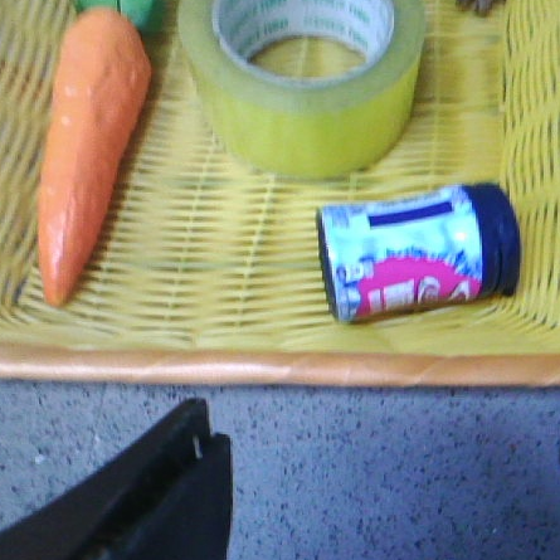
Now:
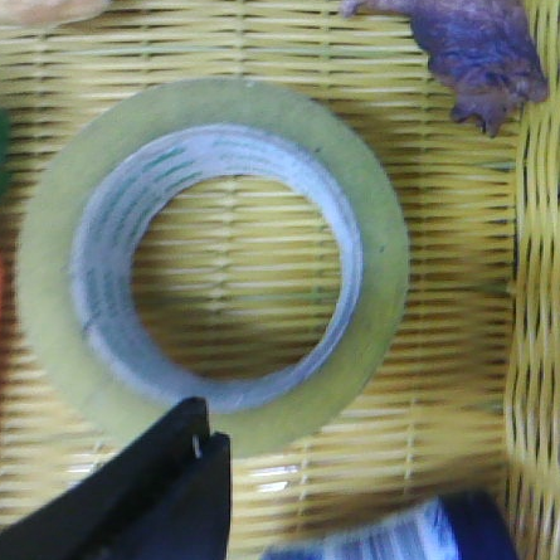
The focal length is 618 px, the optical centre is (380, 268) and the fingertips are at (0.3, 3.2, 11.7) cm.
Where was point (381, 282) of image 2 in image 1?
[407, 30]
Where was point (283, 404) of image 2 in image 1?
[342, 88]
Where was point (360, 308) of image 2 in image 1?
[393, 42]
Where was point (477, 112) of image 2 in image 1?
out of view
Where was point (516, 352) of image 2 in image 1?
[507, 143]
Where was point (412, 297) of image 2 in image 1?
[430, 108]
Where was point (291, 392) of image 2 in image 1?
[347, 81]
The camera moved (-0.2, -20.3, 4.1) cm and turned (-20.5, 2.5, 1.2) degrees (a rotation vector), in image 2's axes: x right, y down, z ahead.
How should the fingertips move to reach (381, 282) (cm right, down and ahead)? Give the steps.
Match in image 1: (407, 30)
Lens distortion: small
With the camera's turn undone = (407, 30) rotated by (20.5, -2.5, -1.2) degrees = (374, -280)
Shift in y = -280 − 282 = -562 px
Pixels from centre = -280 − 268 = -548 px
Depth = (focal length × move down − pixels from centre × move ahead) / shift = (618 × (-20.3) − (-548) × 4.1) / (-562) = (-12545.4 − (-2246.8)) / (-562) = -10298.6 / (-562) = 18.3 cm
Right of the camera = (x − centre x) × depth / focal length = (381 − 380) × 18.3 / 618 = 0.0 cm
Down from the camera = (y − centre y) × depth / focal length = (282 − 268) × 18.3 / 618 = 0.4 cm
From the fingertips = (right, down, depth) − fingertips = (0.0, 0.4, 18.3) − (0.3, 3.2, 11.7) = (-0.3, -2.8, 6.6) cm
Would closing now pinch that exact spot? no
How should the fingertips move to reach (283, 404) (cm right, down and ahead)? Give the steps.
Match in image 1: (342, 88)
Lens distortion: small
With the camera's turn undone = (342, 88) rotated by (20.5, -2.5, -1.2) degrees = (297, -193)
Shift in y = -193 − 404 = -597 px
Pixels from centre = -193 − 268 = -461 px
Depth = (focal length × move down − pixels from centre × move ahead) / shift = (618 × (-20.3) − (-461) × 4.1) / (-597) = (-12545.4 − (-1890.1)) / (-597) = -10655.3 / (-597) = 17.8 cm
Right of the camera = (x − centre x) × depth / focal length = (283 − 380) × 17.8 / 618 = -2.8 cm
Down from the camera = (y − centre y) × depth / focal length = (404 − 268) × 17.8 / 618 = 3.9 cm
From the fingertips = (right, down, depth) − fingertips = (-2.8, 3.9, 17.8) − (0.3, 3.2, 11.7) = (-3.1, 0.7, 6.1) cm
Would closing now pinch that exact spot? no
